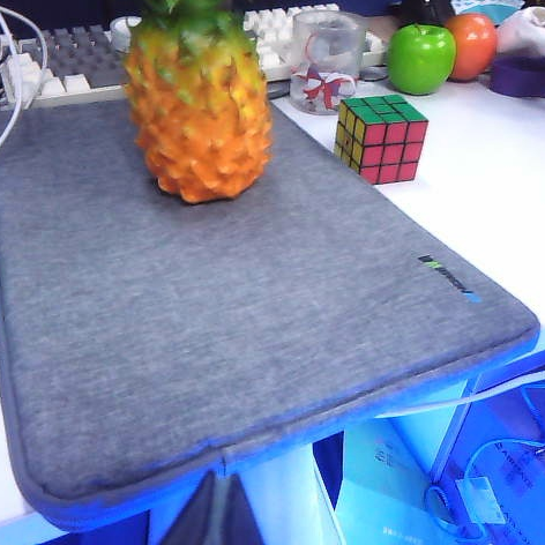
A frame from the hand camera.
Which direction, left or right, aligns the end effector with the cube at (380, 134)?
right
Robot self-check: advance 20 centimetres in gripper direction; still short of the cube at (380, 134)? Reply YES or NO.
YES
